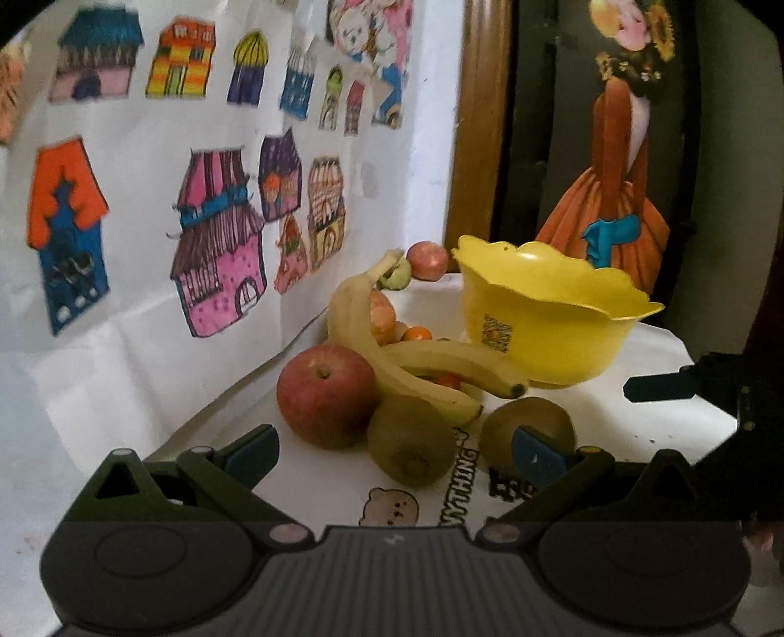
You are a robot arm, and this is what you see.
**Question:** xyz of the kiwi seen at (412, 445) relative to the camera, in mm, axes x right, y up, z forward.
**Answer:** (10, -59, 196)

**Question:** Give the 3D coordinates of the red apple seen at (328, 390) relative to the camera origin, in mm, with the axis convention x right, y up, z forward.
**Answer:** (-40, -31, 217)

